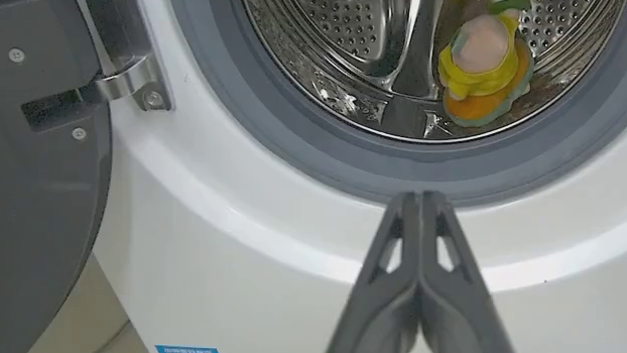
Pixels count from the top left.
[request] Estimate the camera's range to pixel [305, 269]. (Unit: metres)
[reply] Depth: 0.442 metres.
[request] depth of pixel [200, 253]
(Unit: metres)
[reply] 0.460 metres from the camera.
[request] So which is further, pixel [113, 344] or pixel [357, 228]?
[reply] Looks like pixel [113, 344].
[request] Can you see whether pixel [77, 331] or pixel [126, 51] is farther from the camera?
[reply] Pixel [77, 331] is the farther one.
